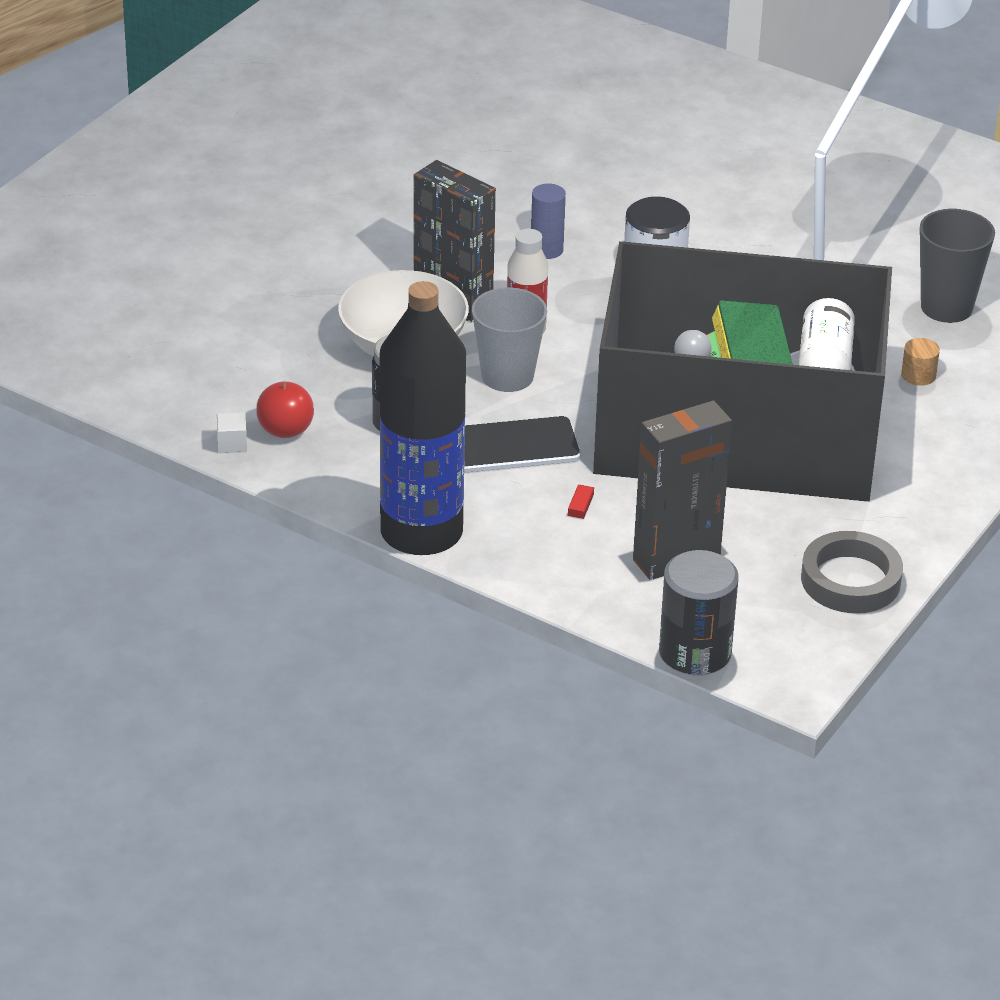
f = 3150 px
A straight line from the can at (698, 612) to the bottle at (422, 428) would be 0.34 meters long.
In the depth comparison of the can at (698, 612) and the cup at (953, 262), the closer one is the can.
Pixel (622, 465) lies at roughly 3.41 meters from the camera.
